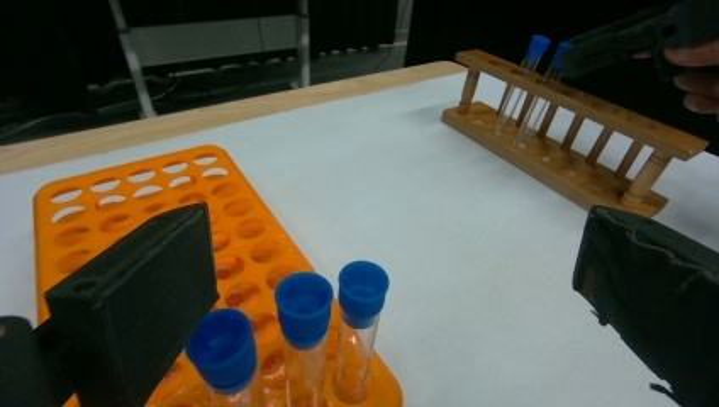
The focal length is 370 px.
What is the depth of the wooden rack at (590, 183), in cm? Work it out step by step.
Actual size ≈ 21.6 cm
Opposite edges: (460, 100), (657, 179)
Size in pixels = √((657 - 460)² + (179 - 100)²) = 212 px
Distance from the camera = focal length × actual size / size in pixels = 370 × 21.6 / 212 = 37.7 cm
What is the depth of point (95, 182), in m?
0.25
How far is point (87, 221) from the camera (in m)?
0.22
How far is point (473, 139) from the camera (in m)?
0.43
